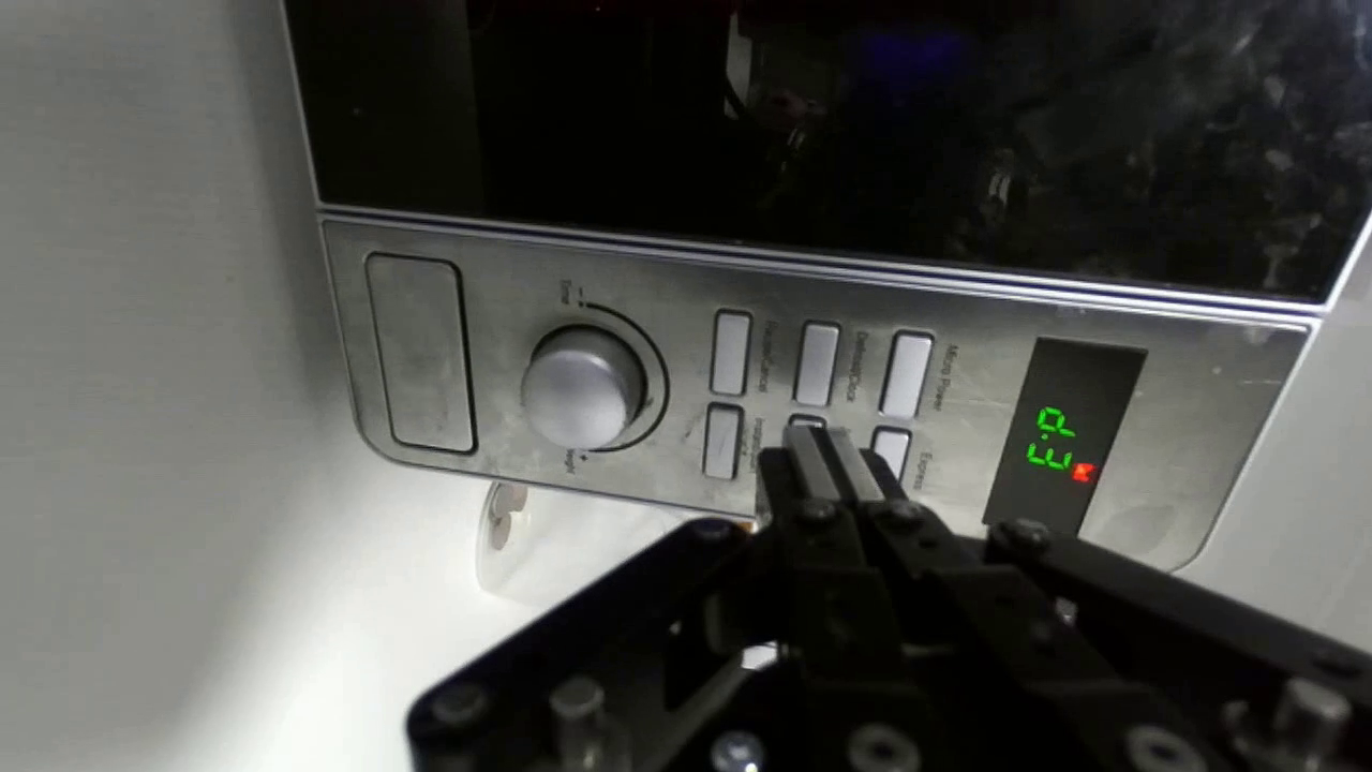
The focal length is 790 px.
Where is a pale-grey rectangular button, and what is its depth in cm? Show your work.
Location: (816, 365)
Edge pixels: (810, 406), (822, 323)
Size in the image = sqrt((822 - 810)**2 + (406 - 323)**2) = 84 px
Real size ~ 2.2 cm
Distance from the camera = focal length * real size / size in the image = 790 * 2.2 / 84 = 20.7 cm
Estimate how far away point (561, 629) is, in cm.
9.8
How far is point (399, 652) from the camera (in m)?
0.33
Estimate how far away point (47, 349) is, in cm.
16.6
